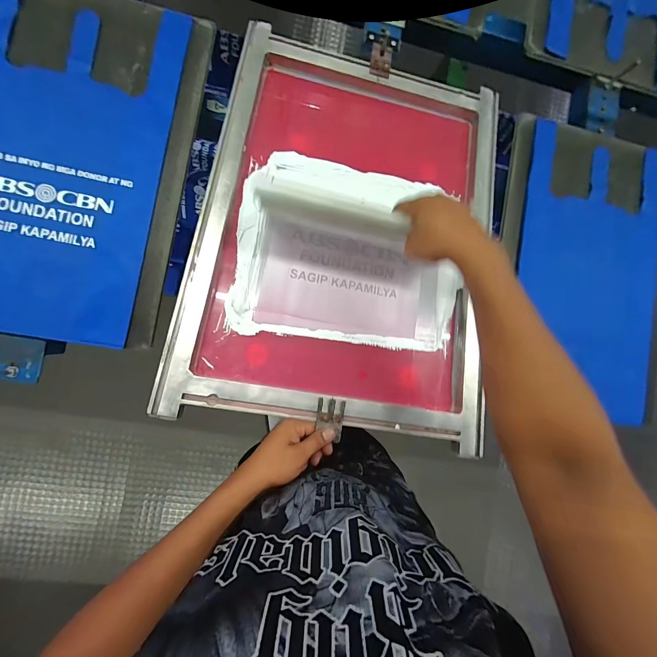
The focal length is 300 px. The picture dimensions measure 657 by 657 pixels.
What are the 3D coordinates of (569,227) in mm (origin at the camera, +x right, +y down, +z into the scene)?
(517, -217, 642)

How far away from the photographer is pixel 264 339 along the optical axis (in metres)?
0.456

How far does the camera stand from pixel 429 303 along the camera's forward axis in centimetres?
51.0

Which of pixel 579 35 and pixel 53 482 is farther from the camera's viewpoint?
pixel 53 482

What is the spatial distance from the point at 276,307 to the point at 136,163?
35.7cm

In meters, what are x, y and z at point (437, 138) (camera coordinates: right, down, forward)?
(0.187, -0.328, 0.515)

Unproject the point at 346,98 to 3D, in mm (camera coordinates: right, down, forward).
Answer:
(32, -409, 534)

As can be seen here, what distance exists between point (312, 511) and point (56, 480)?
1470 mm

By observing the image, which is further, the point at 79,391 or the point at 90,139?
the point at 79,391

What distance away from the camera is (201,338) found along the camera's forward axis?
1.456ft

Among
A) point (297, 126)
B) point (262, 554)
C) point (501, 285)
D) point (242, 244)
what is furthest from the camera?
point (297, 126)

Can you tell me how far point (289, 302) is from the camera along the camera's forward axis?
472 millimetres

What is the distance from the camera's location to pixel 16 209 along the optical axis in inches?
19.30

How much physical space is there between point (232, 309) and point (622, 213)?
80.1 centimetres

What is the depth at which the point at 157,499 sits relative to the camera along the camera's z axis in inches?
49.09

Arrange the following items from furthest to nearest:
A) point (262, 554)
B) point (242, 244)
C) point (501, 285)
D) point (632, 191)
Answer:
point (632, 191), point (242, 244), point (501, 285), point (262, 554)

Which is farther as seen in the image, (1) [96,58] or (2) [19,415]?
(2) [19,415]

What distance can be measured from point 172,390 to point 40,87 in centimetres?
56.1

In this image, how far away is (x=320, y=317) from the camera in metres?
0.477

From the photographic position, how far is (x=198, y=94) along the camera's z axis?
0.537 m

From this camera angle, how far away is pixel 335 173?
52.5 cm

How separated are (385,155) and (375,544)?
22.32 inches

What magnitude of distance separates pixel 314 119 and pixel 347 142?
2.80 inches
